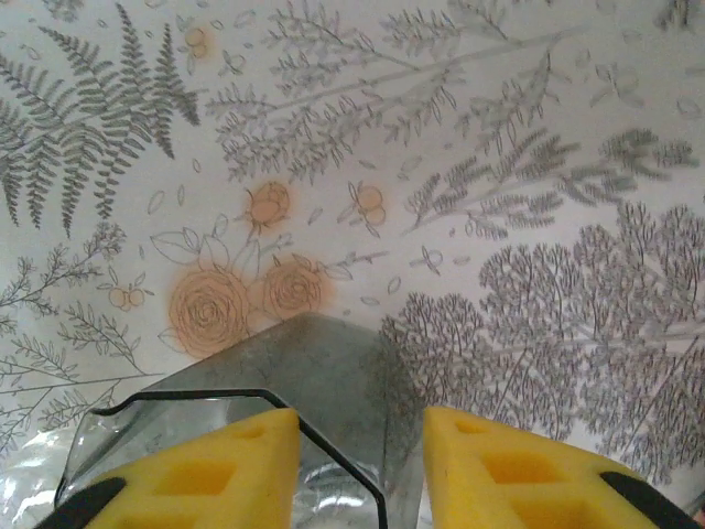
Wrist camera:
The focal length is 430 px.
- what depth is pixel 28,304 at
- roughly 21.5cm
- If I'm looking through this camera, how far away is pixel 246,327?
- roughly 19.4cm
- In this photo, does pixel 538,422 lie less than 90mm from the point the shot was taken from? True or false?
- false
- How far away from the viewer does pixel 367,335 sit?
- roughly 18.4cm
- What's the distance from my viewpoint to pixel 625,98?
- roughly 16.2cm
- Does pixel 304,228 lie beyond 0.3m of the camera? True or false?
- false
